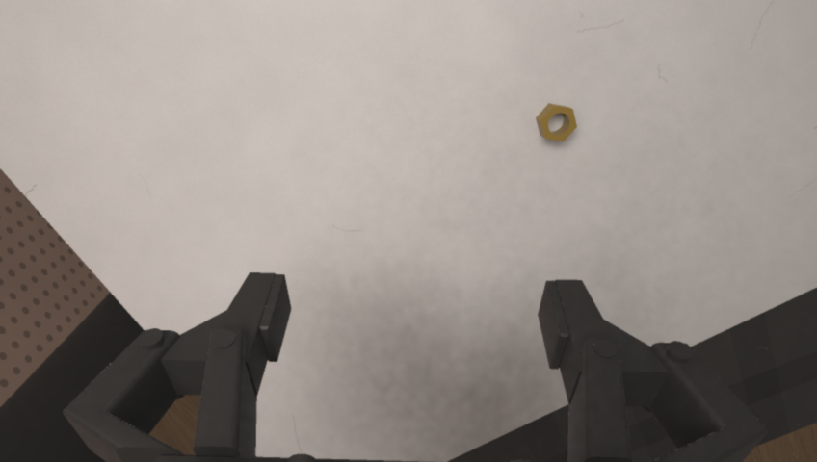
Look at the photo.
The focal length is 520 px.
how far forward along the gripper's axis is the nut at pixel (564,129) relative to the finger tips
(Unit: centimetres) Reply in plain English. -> The approach depth from the fingertips to the nut at pixel (564,129) is about 9.2 centimetres.
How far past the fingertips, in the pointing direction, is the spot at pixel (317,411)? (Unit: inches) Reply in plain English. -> Along the gripper's pointing direction, the spot at pixel (317,411) lies ahead of the fingertips by 1.8 inches.
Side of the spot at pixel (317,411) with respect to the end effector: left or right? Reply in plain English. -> With respect to the fingers, the spot at pixel (317,411) is located on the left.
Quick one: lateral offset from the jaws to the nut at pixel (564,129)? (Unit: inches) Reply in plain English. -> For the fingers to line up with the nut at pixel (564,129), the hand should shift 2.2 inches right.
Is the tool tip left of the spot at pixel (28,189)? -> no
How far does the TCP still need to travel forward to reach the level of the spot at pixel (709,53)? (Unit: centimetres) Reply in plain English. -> The forward distance from the fingertips along the gripper's pointing direction to the spot at pixel (709,53) is 11.0 centimetres.
